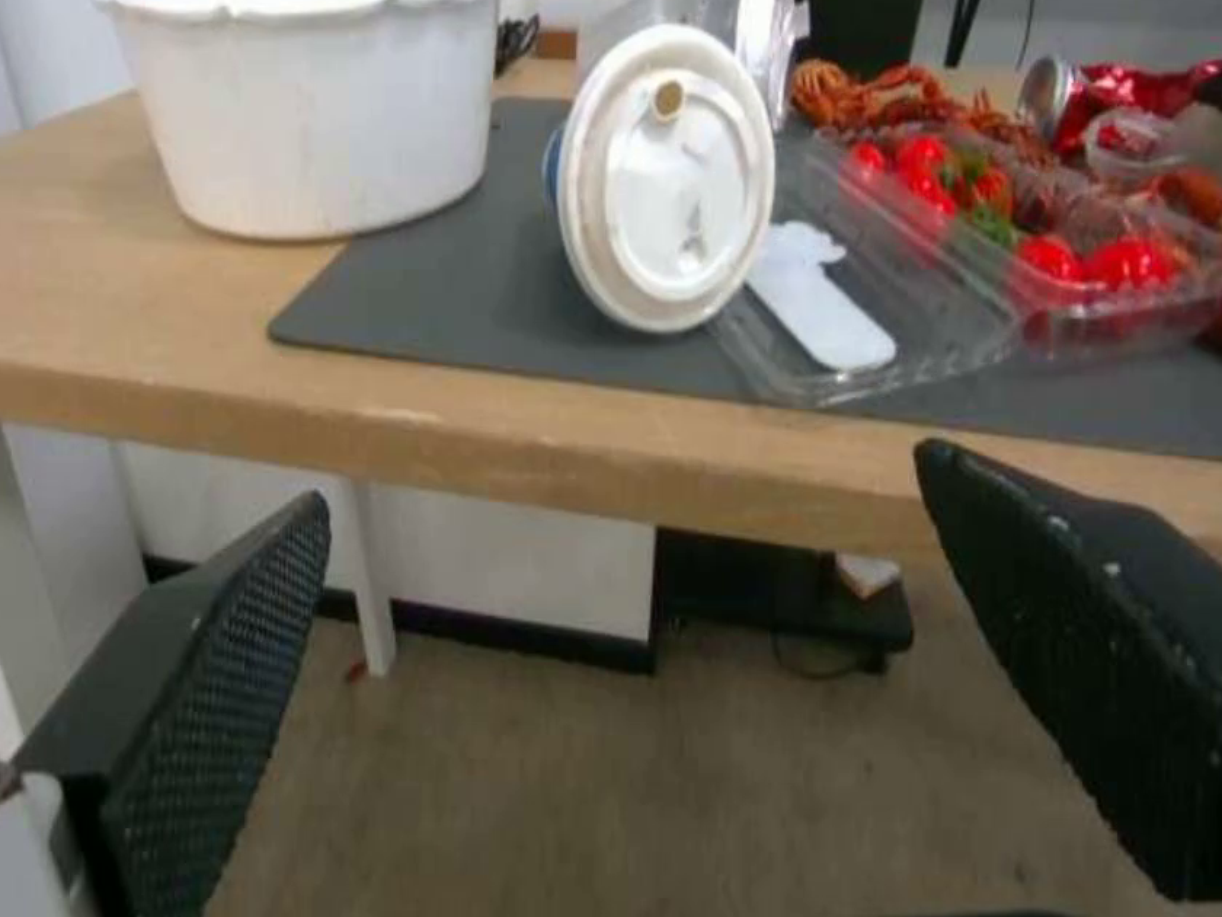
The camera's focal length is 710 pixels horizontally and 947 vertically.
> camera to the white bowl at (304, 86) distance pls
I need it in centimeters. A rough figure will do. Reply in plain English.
The estimated depth of the white bowl at (304, 86) from the camera is 34 cm.
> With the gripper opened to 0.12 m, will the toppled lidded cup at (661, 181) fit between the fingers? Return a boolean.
True
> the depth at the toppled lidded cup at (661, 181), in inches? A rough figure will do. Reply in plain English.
The range from the camera to the toppled lidded cup at (661, 181) is 11 in.
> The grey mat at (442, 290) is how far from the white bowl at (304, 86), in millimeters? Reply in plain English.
From the white bowl at (304, 86) to the grey mat at (442, 290) it is 98 mm.
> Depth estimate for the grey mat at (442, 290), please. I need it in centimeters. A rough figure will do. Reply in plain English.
Relative to the camera, the grey mat at (442, 290) sits at a depth of 33 cm.
